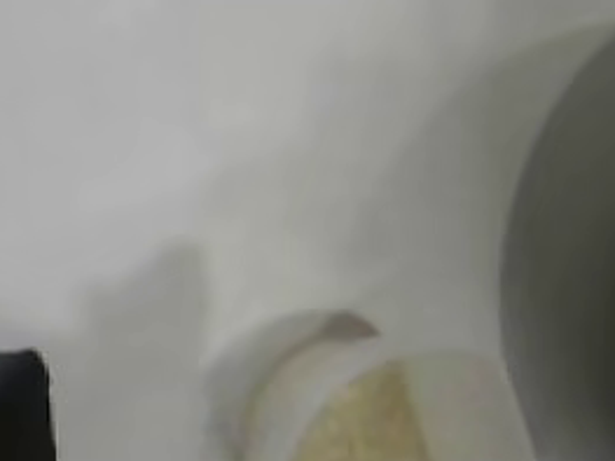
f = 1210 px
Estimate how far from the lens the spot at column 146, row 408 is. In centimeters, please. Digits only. 32.5
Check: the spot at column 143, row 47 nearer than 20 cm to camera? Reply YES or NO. NO.
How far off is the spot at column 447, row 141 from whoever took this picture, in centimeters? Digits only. 34.8
